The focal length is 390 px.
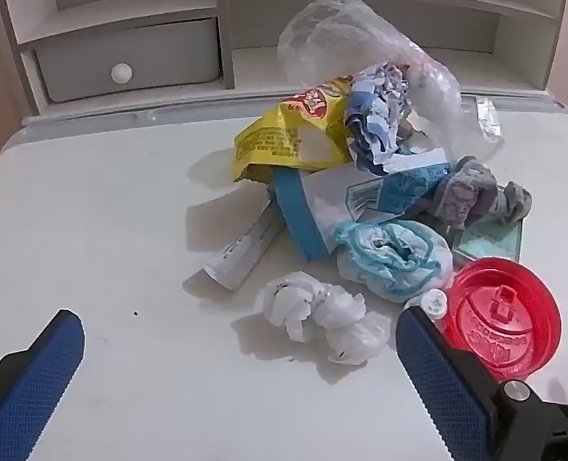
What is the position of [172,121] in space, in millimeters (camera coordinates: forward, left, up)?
(384, 117, 115)

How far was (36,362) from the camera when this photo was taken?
7.4 centimetres

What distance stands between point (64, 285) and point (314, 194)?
7.15 inches

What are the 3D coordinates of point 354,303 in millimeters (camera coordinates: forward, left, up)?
(205, -39, -40)

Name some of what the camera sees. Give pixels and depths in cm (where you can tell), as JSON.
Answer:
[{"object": "crumpled blue-white paper", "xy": [375, 110], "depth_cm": 18.8}, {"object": "drawer", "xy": [127, 57], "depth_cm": 39.0}, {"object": "crumpled white tissue", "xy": [315, 313], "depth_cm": 20.4}, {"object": "desk", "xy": [84, 236], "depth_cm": 26.8}, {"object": "clear plastic bag", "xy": [334, 32]}, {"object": "crumpled light-blue mask", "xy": [391, 258], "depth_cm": 22.8}]

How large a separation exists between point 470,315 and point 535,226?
0.413 feet

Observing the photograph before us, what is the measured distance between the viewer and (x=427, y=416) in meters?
0.185

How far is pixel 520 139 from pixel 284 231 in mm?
312

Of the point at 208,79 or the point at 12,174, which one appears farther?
the point at 208,79

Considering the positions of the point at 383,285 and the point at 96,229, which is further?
the point at 96,229

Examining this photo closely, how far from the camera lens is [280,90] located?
42.3 centimetres

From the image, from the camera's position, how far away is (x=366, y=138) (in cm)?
18.2

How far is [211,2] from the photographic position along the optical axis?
37.1 cm

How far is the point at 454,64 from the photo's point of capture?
515 millimetres

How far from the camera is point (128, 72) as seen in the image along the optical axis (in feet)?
1.303

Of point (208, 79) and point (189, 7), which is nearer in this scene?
point (189, 7)

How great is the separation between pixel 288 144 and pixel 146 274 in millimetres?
127

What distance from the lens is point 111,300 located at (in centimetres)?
23.2
